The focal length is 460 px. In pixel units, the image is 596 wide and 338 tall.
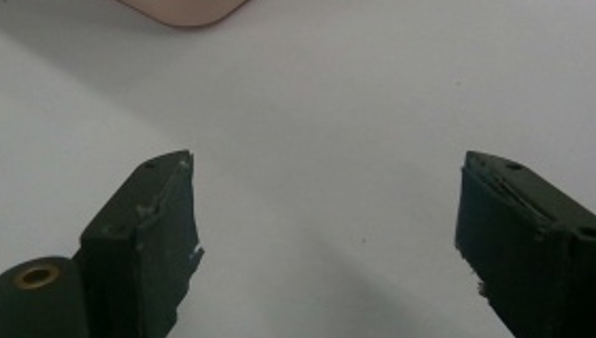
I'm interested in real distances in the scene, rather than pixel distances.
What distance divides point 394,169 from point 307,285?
0.168 ft

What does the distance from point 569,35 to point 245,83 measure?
0.147 metres

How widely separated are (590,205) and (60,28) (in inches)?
8.14

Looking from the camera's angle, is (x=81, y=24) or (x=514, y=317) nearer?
(x=514, y=317)

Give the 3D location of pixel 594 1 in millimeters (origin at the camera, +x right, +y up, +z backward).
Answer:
(145, 82, -225)

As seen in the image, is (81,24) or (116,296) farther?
(81,24)

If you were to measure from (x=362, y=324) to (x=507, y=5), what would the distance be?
0.171 m

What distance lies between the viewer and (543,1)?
22.1 cm

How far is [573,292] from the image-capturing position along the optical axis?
6.9 cm

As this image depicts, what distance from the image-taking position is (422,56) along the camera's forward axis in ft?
0.626

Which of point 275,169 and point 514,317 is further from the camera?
point 275,169

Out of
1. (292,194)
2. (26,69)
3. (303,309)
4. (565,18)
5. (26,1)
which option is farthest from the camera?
(565,18)

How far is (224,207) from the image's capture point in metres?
0.142

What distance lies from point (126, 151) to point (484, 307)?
0.118 metres

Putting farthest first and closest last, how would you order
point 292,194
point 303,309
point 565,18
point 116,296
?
point 565,18 → point 292,194 → point 303,309 → point 116,296

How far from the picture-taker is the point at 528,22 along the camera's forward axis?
21.0 centimetres

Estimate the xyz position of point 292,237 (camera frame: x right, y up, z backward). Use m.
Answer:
(-0.002, -0.020, -0.138)

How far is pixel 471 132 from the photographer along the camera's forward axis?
16.8 centimetres

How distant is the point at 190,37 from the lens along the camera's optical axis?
0.186m

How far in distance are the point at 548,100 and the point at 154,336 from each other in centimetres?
17.0

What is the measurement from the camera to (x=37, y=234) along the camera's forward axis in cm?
13.2

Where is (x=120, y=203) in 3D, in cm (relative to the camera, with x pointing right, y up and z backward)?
(-2.9, -0.5, -7.4)

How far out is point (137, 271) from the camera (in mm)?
65
